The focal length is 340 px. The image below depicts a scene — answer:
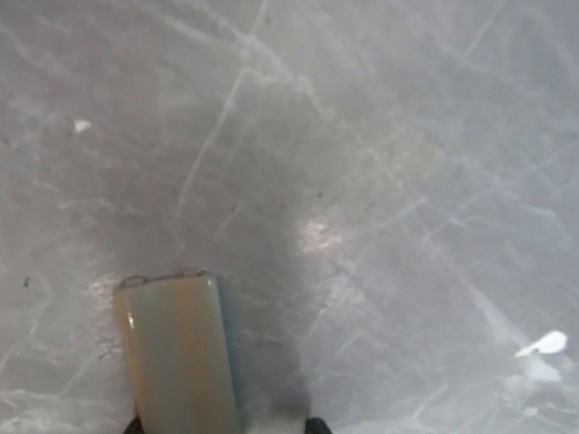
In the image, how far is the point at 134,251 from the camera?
7.3 cm

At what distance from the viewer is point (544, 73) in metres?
0.081

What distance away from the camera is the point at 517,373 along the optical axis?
107 millimetres

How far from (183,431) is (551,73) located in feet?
0.365

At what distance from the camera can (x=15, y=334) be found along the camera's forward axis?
0.072 m

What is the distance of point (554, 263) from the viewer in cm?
9.7

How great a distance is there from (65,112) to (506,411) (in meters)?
0.138

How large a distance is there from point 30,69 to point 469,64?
8.5 centimetres

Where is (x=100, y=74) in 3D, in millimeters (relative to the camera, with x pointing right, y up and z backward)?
(-36, 25, -62)

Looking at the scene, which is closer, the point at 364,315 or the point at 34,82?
the point at 34,82

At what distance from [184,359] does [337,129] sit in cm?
6.0

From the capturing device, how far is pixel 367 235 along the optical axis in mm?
84

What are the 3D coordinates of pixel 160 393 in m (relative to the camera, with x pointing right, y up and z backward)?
(-0.032, -0.041, -0.079)

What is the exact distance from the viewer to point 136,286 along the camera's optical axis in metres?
0.073

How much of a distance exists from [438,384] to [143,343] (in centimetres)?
8.2

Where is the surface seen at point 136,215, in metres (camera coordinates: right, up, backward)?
(-0.033, 0.000, -0.071)

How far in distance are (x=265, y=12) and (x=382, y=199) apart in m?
0.043

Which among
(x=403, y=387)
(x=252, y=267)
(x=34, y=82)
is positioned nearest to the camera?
(x=34, y=82)

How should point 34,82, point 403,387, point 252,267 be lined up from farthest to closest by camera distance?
point 403,387, point 252,267, point 34,82

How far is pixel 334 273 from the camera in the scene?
3.35 inches

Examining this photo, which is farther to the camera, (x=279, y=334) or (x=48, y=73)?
(x=279, y=334)

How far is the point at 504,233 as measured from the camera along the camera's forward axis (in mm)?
91
